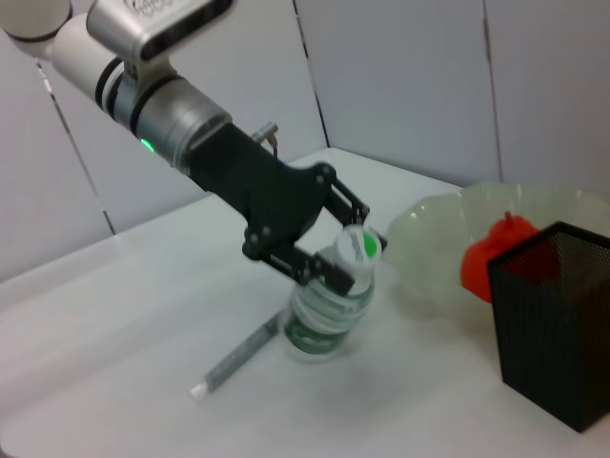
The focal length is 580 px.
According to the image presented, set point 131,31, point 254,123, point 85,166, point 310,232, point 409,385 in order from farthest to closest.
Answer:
point 254,123
point 85,166
point 310,232
point 409,385
point 131,31

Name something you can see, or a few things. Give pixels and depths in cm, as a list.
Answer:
- bottle (329, 310): 44.4 cm

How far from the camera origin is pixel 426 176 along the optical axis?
827mm

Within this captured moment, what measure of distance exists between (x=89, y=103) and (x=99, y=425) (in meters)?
0.509

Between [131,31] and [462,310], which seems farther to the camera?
[462,310]

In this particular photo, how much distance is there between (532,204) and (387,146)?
332 millimetres

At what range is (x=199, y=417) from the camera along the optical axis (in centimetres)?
49.2

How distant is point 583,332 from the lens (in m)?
0.354

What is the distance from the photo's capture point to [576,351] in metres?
0.359

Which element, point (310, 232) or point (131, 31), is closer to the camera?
point (131, 31)

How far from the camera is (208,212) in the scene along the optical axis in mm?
901

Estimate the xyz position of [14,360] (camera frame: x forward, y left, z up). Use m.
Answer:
(0.643, 0.327, -0.143)

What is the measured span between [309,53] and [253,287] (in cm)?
49.4

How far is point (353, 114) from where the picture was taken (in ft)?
3.107

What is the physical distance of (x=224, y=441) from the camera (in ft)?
1.509

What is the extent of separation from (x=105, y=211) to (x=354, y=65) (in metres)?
0.446

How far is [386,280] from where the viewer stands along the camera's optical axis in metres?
0.612

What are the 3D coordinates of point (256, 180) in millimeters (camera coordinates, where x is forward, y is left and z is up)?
(396, 38, 34)
